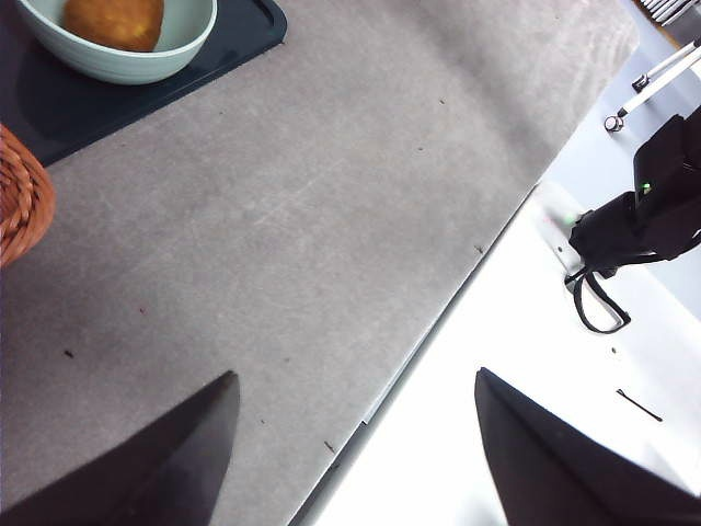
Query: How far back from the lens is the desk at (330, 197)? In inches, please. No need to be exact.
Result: About 15 in from the camera.
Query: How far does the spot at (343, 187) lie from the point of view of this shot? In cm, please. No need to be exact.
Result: Close to 40 cm.
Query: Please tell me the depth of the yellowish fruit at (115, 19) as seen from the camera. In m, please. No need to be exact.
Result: I'd estimate 0.31 m.
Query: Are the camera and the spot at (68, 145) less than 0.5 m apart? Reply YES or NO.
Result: YES
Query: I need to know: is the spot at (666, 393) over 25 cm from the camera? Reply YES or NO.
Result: YES
